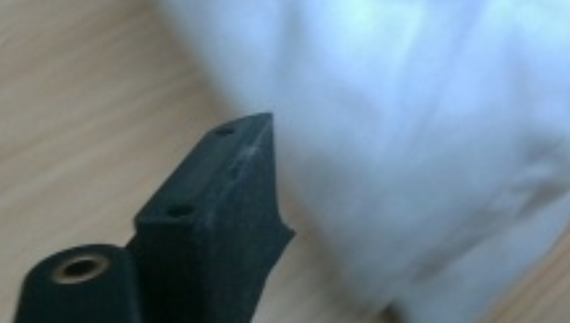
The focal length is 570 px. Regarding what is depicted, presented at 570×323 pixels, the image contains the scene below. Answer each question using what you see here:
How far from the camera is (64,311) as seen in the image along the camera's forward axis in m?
0.07

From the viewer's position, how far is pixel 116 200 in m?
0.21

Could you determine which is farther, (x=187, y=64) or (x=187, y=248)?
(x=187, y=64)

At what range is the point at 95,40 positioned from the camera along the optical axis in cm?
25.8

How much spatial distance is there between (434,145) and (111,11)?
0.586ft

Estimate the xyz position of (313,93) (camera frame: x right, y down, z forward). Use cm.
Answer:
(0.9, -2.0, 16.6)

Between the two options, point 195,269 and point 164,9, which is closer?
point 195,269

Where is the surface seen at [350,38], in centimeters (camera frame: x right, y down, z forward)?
(1.9, -3.6, 16.3)

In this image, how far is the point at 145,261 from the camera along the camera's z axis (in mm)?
75

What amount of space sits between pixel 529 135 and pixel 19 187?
0.18 meters

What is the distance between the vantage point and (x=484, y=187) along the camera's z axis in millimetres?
144

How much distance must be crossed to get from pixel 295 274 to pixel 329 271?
11mm

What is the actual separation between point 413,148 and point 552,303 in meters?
0.07

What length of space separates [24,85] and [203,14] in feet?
0.30

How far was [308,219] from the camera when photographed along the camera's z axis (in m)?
0.20

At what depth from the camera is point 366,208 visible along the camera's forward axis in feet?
0.51

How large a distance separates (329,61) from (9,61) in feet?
0.52

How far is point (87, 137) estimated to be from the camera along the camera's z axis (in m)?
0.23

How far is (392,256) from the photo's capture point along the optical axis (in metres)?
0.15

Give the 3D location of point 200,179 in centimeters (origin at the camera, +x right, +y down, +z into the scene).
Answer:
(-1.1, 0.2, 8.3)
